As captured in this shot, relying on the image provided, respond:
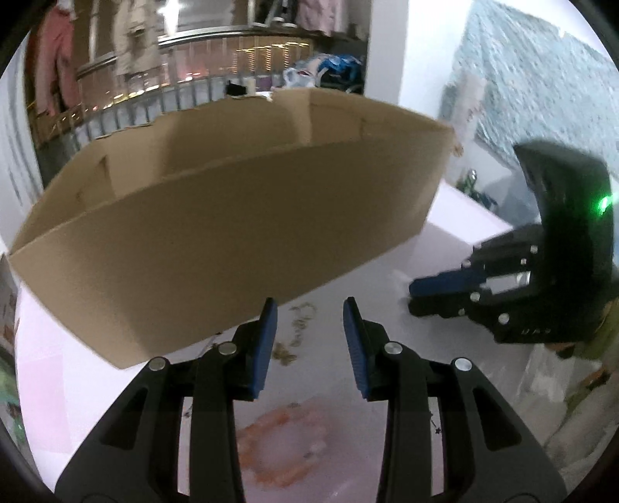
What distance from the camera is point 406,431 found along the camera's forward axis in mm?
42

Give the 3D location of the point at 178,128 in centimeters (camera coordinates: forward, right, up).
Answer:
(21.5, -15.0, 13.4)

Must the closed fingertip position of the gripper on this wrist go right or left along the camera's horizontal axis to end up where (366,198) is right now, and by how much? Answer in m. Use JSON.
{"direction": "right", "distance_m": 0.032}

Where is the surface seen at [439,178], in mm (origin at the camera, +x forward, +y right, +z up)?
(172, 107, 57)

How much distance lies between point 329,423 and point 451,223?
244 millimetres

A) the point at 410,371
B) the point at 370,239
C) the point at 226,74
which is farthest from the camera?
the point at 226,74

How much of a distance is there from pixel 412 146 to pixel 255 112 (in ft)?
0.714

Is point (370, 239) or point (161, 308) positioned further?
point (370, 239)

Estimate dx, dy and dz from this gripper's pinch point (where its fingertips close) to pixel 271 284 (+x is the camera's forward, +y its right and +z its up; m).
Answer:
(0.005, -0.023, 0.013)

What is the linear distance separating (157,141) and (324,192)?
0.738 feet

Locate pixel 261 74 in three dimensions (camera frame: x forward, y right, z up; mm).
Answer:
(1804, -475, 1659)

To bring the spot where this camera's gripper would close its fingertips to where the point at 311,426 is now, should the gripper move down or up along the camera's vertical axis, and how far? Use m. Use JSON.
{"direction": "down", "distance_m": 0.063}

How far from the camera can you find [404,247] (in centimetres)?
21.0

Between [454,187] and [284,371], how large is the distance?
1.658 m

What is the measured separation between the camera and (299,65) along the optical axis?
1.440 m

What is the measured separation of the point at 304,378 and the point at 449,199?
11.48 inches

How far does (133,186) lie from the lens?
0.711ft

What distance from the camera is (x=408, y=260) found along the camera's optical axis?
0.198 m

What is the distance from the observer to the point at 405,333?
147 millimetres

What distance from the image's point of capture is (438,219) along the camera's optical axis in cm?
24.8

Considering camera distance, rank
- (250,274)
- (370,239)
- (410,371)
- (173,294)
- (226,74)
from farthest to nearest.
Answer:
(226,74) > (370,239) > (250,274) > (173,294) > (410,371)

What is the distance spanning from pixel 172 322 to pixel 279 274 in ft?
0.219

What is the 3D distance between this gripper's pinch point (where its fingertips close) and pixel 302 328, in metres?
0.025

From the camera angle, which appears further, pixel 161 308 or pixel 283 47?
pixel 283 47

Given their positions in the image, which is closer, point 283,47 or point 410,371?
point 410,371

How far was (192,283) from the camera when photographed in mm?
99

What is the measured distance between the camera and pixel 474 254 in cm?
15.9
